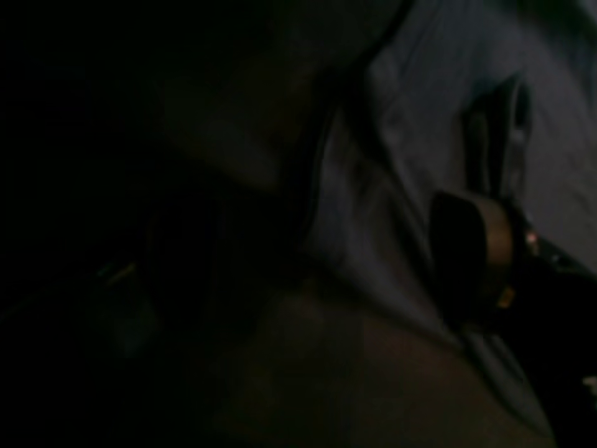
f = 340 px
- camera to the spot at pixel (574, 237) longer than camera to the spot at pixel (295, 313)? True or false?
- true
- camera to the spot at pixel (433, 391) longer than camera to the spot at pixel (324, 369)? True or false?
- true
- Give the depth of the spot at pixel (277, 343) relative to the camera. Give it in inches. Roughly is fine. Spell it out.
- five inches
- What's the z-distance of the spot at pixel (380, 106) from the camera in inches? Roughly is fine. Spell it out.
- six inches
